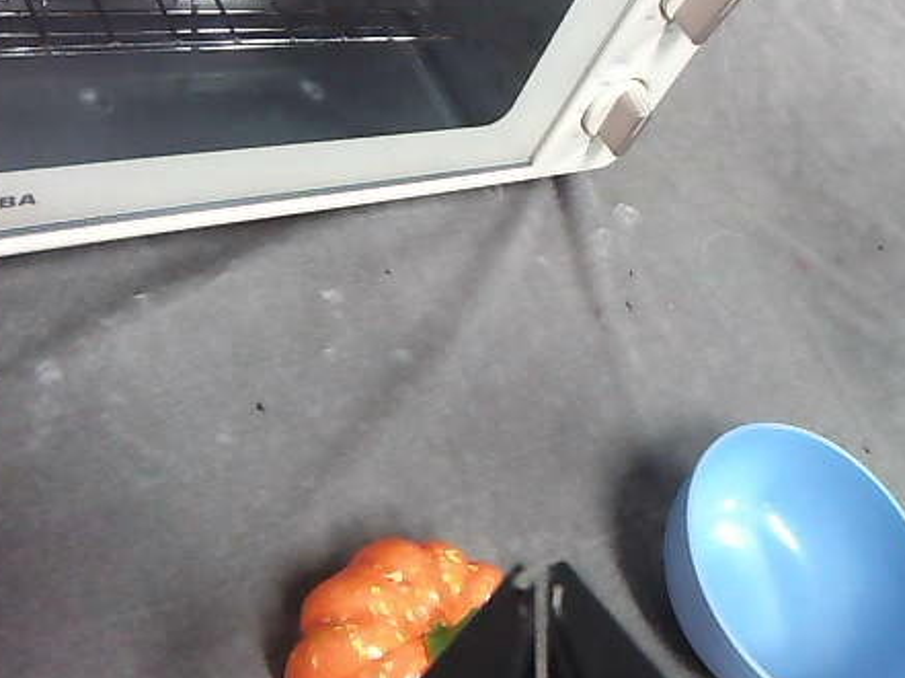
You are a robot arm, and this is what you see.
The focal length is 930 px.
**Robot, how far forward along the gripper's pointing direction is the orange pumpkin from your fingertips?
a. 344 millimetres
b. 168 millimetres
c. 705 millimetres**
b

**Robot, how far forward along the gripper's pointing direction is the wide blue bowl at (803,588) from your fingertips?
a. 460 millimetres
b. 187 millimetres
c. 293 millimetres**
c

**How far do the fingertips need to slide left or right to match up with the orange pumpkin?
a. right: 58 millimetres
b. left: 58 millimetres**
b

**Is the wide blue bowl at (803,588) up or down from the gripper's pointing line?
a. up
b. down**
b

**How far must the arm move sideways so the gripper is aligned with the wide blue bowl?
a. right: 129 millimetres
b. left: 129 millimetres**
a

